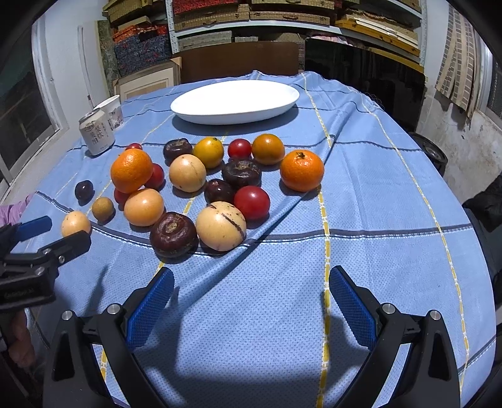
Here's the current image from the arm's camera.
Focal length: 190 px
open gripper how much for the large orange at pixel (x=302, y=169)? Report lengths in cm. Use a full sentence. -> The width across the large orange at pixel (x=302, y=169) works out to 4.2 cm.
